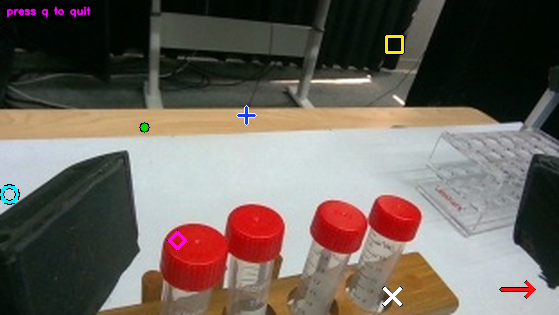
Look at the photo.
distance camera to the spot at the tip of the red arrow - 13.0 inches.
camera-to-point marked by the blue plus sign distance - 21.1 inches.
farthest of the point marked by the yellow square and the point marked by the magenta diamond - The point marked by the yellow square.
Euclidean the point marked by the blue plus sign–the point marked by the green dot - 5.5 inches.
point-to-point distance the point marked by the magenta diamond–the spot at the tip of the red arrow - 13.2 inches.
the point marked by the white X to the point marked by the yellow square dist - 107.8 inches.
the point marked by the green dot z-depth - 18.0 inches.
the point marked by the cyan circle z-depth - 12.0 inches.
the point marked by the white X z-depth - 7.2 inches.
